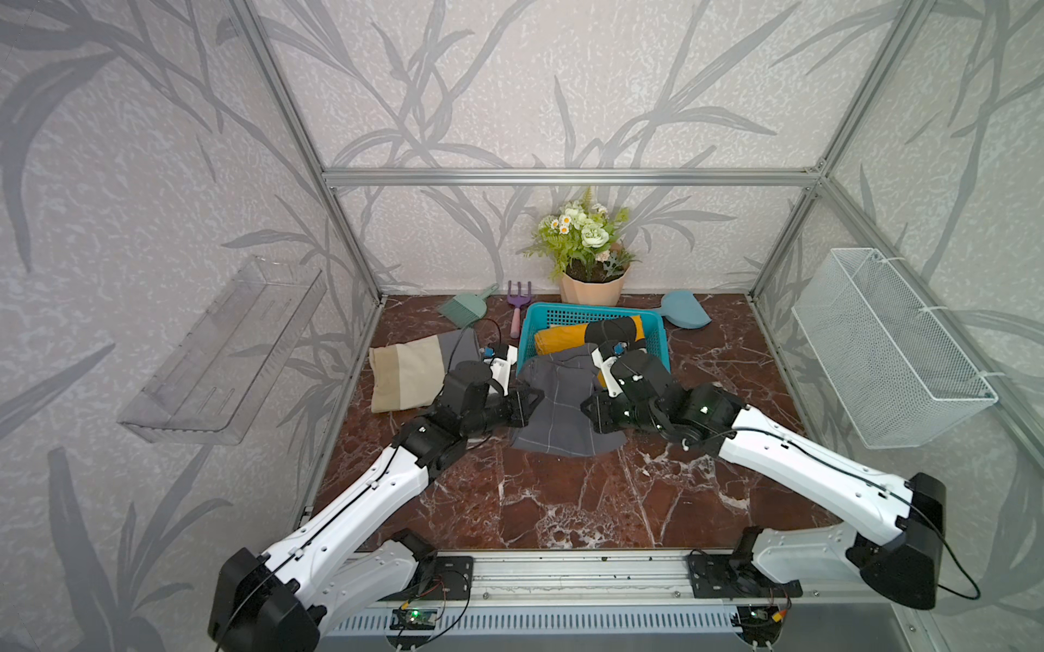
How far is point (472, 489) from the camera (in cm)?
86.0
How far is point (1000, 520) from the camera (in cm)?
60.7
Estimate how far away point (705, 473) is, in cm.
88.0
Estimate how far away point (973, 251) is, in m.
0.65
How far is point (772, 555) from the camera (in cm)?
60.5
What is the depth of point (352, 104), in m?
0.85
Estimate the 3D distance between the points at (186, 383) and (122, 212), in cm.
25.9
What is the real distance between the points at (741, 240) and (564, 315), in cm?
55.6
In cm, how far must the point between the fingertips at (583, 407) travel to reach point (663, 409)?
22.5
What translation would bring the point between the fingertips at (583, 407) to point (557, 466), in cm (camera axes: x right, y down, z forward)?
-4.5, 16.2, 15.2
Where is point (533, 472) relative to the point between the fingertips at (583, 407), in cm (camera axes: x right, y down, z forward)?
-9.8, 17.2, 13.9
